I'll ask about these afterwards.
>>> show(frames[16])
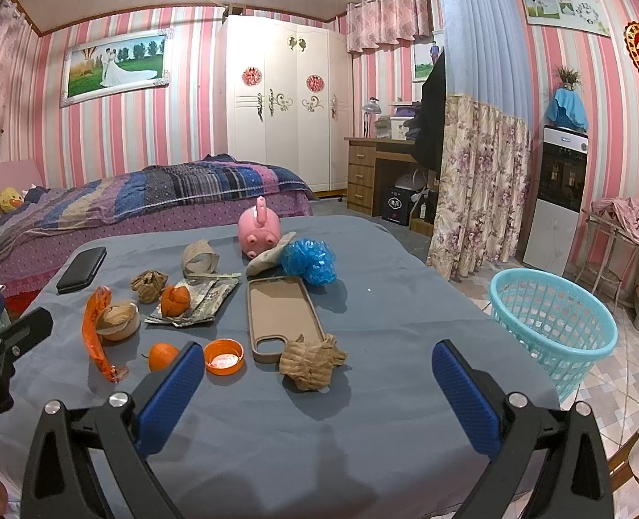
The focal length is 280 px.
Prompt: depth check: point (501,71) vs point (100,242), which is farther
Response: point (501,71)

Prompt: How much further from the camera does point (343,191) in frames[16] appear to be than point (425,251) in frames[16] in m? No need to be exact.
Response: 1.5

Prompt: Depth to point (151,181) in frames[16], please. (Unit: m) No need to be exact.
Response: 1.3

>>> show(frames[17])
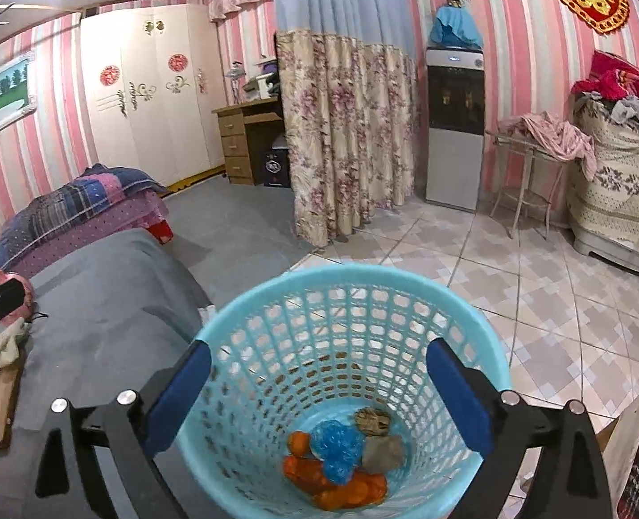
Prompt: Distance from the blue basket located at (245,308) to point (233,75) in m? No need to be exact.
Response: 2.5

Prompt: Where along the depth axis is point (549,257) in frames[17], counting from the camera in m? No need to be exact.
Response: 1.1

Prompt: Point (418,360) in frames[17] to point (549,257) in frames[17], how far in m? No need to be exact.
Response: 1.3

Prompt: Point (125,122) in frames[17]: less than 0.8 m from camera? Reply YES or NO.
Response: NO

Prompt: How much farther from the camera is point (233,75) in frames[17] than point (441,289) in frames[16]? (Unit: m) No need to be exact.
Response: 1.6

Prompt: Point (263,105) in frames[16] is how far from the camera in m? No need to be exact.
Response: 2.5

